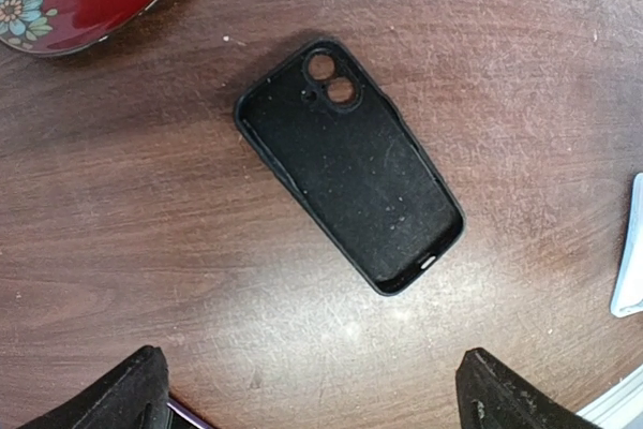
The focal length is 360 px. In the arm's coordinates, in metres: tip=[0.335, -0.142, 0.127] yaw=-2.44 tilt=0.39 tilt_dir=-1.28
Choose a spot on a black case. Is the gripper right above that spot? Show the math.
Black case: at (350, 162)
Going straight down, the gripper lands at: (281, 262)
Offset right in the image ≈ 0.040 m
Offset up in the image ≈ 0.059 m
Image right, in the arm's axes = (cos(yaw), sin(yaw)) = (cos(-2.44), sin(-2.44)) = (-0.764, -0.645)
Image up, in the arm's axes = (-sin(yaw), cos(yaw)) = (0.645, -0.764)
Move = offset right × image right + offset up × image up = 0.040 × (-0.764, -0.645) + 0.059 × (0.645, -0.764) = (0.007, -0.071) m
Goal = tip + move = (0.335, -0.142) + (0.007, -0.071) = (0.342, -0.213) m
Distance to move = √(0.007² + (-0.071)²) = 0.071 m
Lined up (within 0.02 m)? 0.071 ≥ 0.02, so no
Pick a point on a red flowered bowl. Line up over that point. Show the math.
Red flowered bowl: at (46, 6)
Going straight down, the gripper lands at: (281, 262)
Offset right in the image ≈ -0.147 m
Offset up in the image ≈ 0.157 m
Image right, in the arm's axes = (cos(yaw), sin(yaw)) = (cos(-2.44), sin(-2.44)) = (-0.764, -0.645)
Image up, in the arm's axes = (-sin(yaw), cos(yaw)) = (0.645, -0.764)
Move = offset right × image right + offset up × image up = -0.147 × (-0.764, -0.645) + 0.157 × (0.645, -0.764) = (0.214, -0.025) m
Goal = tip + move = (0.335, -0.142) + (0.214, -0.025) = (0.549, -0.167) m
Distance to move = √(0.214² + (-0.025)²) = 0.215 m
Lined up already (within 0.02 m)? 0.215 ≥ 0.02, so no
